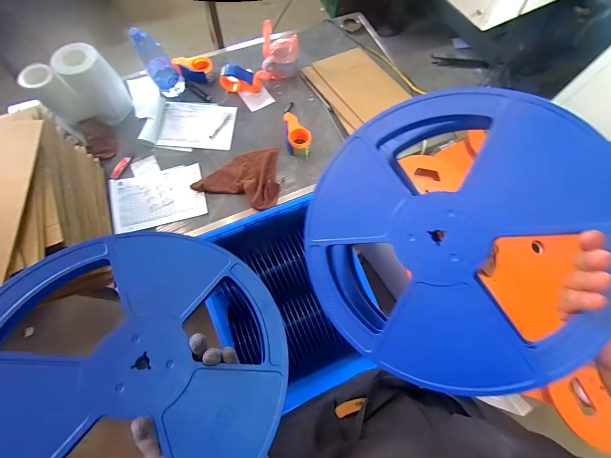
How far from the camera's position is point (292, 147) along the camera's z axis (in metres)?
1.016

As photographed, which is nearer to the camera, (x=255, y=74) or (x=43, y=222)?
(x=43, y=222)

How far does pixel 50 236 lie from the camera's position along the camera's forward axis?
2.002 feet

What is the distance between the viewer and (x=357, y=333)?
1.118 feet

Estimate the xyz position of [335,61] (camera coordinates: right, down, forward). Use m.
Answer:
(0.124, -0.702, 1.160)

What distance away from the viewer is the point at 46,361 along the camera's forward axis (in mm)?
437

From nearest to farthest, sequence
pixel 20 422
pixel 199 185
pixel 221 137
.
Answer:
pixel 20 422
pixel 199 185
pixel 221 137

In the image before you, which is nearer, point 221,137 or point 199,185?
point 199,185

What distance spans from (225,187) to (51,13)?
1.252 metres

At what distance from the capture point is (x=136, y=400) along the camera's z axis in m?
0.284

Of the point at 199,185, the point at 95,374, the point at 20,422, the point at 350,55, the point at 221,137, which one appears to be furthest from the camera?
the point at 350,55

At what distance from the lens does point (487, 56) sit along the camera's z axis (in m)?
1.732

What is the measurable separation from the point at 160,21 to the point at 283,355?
2.122 m

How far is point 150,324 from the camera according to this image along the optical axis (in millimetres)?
322

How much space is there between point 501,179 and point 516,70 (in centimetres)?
193.3

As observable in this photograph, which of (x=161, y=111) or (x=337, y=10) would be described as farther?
(x=337, y=10)

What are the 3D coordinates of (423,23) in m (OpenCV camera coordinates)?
(0.773, -1.346, 1.814)

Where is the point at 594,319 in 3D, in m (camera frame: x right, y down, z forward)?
(0.257, 0.080, 0.247)

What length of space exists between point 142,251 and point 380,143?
1.076ft

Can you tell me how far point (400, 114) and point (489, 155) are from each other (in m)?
0.110

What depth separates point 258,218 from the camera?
0.902 meters

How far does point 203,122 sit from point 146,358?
3.056 ft

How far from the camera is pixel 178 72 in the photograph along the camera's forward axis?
3.532 feet
